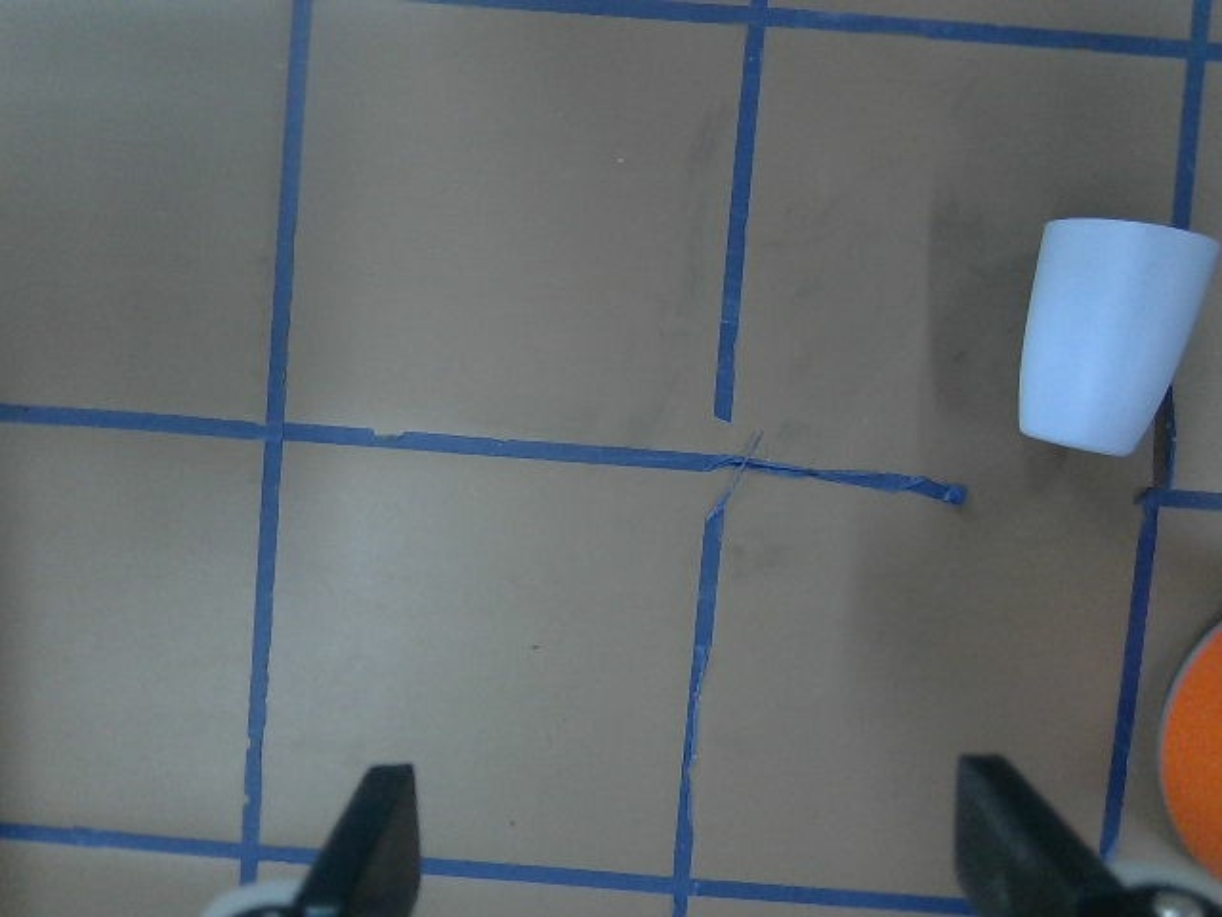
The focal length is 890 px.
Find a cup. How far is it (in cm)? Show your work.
Position in the image: (1117, 295)
Edges: (1090, 449), (1135, 222)
Apparent size = √((1135 - 1090)² + (449 - 222)²) = 231 px
Physical size ≈ 10.7 cm
Distance from the camera = focal length · physical size / apparent size = 890 · 10.7 / 231 = 41.2 cm
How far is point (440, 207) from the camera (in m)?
0.479
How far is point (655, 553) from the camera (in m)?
0.490
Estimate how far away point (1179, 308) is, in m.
0.411
